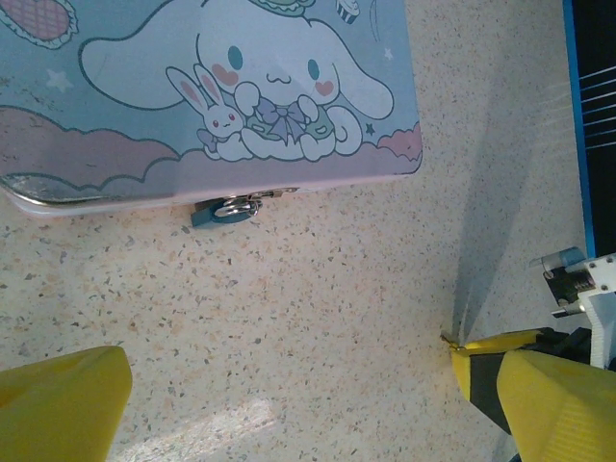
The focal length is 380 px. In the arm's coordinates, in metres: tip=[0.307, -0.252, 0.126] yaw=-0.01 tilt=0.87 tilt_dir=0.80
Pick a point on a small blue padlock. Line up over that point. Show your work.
Small blue padlock: at (221, 209)
Spot straight below the gripper: (166, 320)
Offset right in the image ≈ 0.011 m
Offset up in the image ≈ 0.051 m
Image right, in the arm's axes = (cos(yaw), sin(yaw)) = (cos(-0.01), sin(-0.01)) = (1.000, -0.010)
Image up, in the arm's axes = (-sin(yaw), cos(yaw)) = (0.010, 1.000)
Move = offset right * image right + offset up * image up = 0.011 * (1.000, -0.010) + 0.051 * (0.010, 1.000) = (0.012, 0.051) m
Target = tip + move = (0.307, -0.252) + (0.012, 0.051) = (0.319, -0.201) m
Length of the move = sqrt(0.012^2 + 0.051^2) = 0.052 m
Already lined up (within 0.02 m)? 0.052 >= 0.02, so no
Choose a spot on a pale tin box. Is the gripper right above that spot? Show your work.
Pale tin box: at (192, 87)
Spot straight below the gripper: (166, 320)
Offset right in the image ≈ -0.020 m (measured parallel to the ground, though from here the point appears right of the landing spot)
Offset up in the image ≈ 0.083 m
Image right, in the arm's axes = (cos(yaw), sin(yaw)) = (cos(-0.01), sin(-0.01)) = (1.000, -0.010)
Image up, in the arm's axes = (-sin(yaw), cos(yaw)) = (0.010, 1.000)
Move = offset right * image right + offset up * image up = -0.020 * (1.000, -0.010) + 0.083 * (0.010, 1.000) = (-0.019, 0.083) m
Target = tip + move = (0.307, -0.252) + (-0.019, 0.083) = (0.288, -0.169) m
Length of the move = sqrt((-0.019)^2 + 0.083^2) = 0.085 m
Lined up (within 0.02 m)? 0.085 >= 0.02, so no
